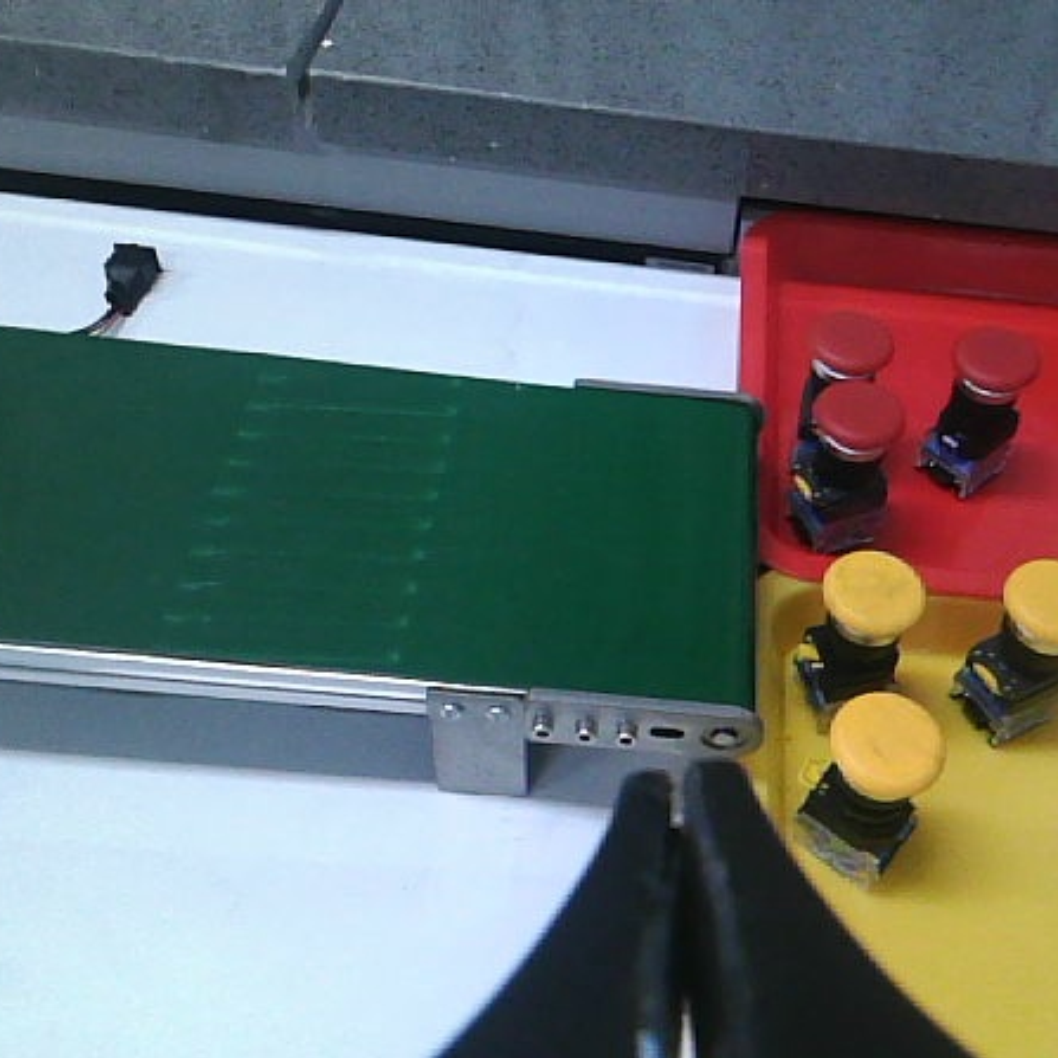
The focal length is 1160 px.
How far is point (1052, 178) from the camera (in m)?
0.582
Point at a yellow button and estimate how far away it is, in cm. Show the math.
Pixel: (886, 739)
Endpoints: (857, 696), (917, 792)
Span in pixels = sqrt((917 - 857)**2 + (792 - 696)**2) = 113 px
Actual span ~ 3.7 cm
Depth = focal length * actual span / span in pixels = 1160 * 3.7 / 113 = 38.0 cm
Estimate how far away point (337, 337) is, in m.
0.591
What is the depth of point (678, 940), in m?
0.086
